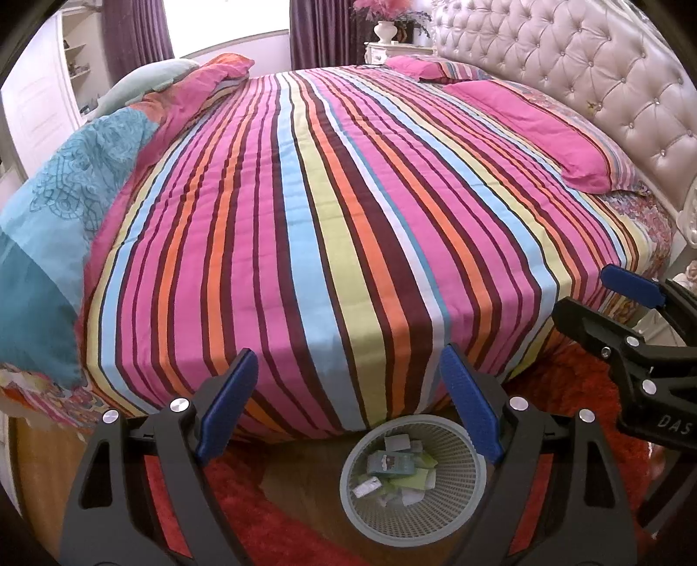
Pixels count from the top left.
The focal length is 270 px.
(1) How much distance separates the camera from the spot at 309,100? Answer in centimetres.
Solution: 64.0 centimetres
(2) Is the spot at 150,200 farther from the camera than the spot at 491,270, or is it the other way around?
Solution: the spot at 150,200
(3) the depth at the spot at 306,341? Answer in centimetres.
Solution: 23.4 centimetres
(4) Distance of the spot at 150,200 relative to the spot at 309,100? Answer in centimetres.
Solution: 52.4 centimetres
(5) Camera distance of the spot at 302,315? Answer in centimetres.
Solution: 24.5 centimetres
(6) Range to the spot at 539,288? Answer in centimetres.
Solution: 25.9 centimetres
(7) What distance separates the spot at 564,195 from the camera? Answer in centimetres.
Solution: 36.7 centimetres
